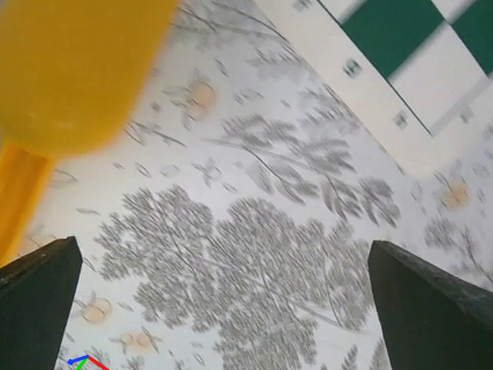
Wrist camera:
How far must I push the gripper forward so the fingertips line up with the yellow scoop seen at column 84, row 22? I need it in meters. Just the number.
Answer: 0.07
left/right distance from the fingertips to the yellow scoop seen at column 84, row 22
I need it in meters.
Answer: 0.05 to the left
